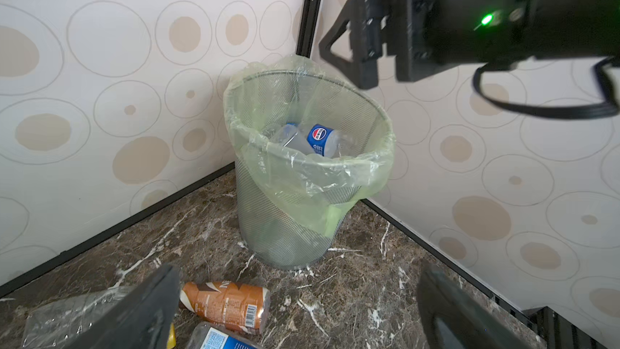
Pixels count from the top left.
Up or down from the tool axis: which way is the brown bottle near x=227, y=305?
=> To aim directly at the brown bottle near x=227, y=305, the end effector must shift, in its own frame, down.
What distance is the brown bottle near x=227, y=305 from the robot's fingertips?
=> I estimate 337 mm.
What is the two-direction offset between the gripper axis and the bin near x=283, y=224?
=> The in-plane displacement from the gripper axis to the bin near x=283, y=224 amounts to 20 mm to the left and 216 mm down.
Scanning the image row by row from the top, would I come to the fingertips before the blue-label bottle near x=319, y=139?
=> No.
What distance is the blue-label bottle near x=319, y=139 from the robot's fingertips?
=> I estimate 379 mm.
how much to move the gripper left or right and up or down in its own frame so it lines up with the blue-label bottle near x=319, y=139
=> Move the gripper 47 mm to the right and 120 mm down.
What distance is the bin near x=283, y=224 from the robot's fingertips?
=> I estimate 330 mm.
